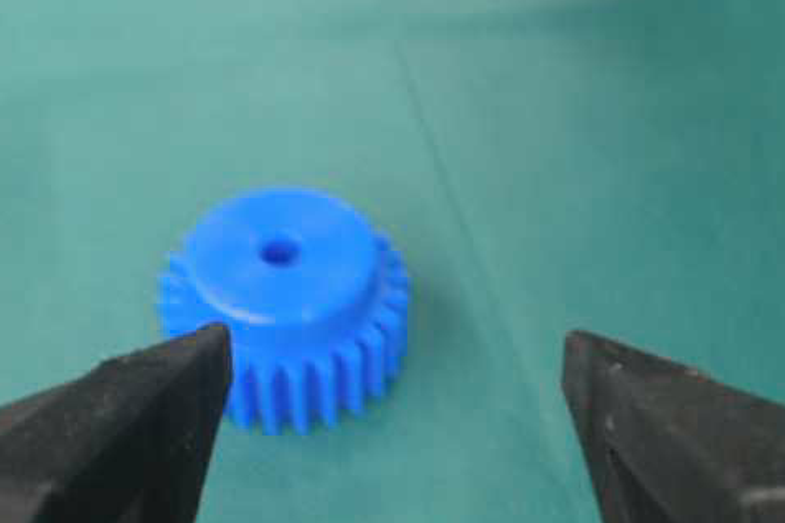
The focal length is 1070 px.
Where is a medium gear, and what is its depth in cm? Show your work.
Location: (284, 266)
Endpoints: (217, 207), (363, 402)
Size in the image = √((363 − 217)² + (402 − 207)²) = 244 px
Actual size ≈ 7.8 cm
Distance = focal length × actual size ÷ size in the image = 1070 × 7.8 ÷ 244 = 34.2 cm
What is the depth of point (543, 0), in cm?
51.1
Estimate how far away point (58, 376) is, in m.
0.352
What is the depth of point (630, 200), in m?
0.415
